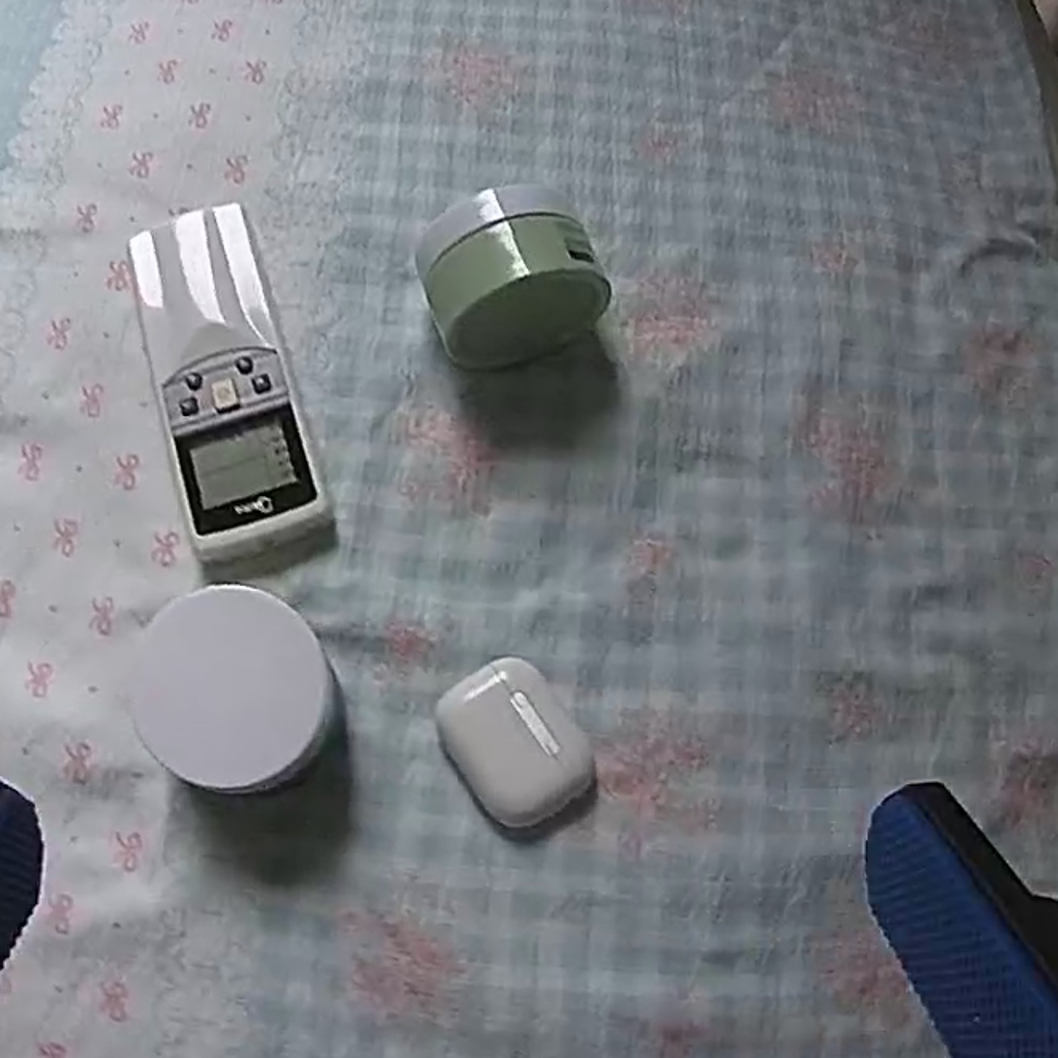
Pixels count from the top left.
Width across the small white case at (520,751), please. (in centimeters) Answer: 4.3 centimeters.
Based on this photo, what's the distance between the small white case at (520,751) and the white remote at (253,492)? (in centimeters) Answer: 13.7 centimeters.
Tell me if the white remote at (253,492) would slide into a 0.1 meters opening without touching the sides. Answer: Yep.
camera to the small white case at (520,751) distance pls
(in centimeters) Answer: 33.0 centimeters.
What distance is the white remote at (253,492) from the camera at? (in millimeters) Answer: 364 millimeters.
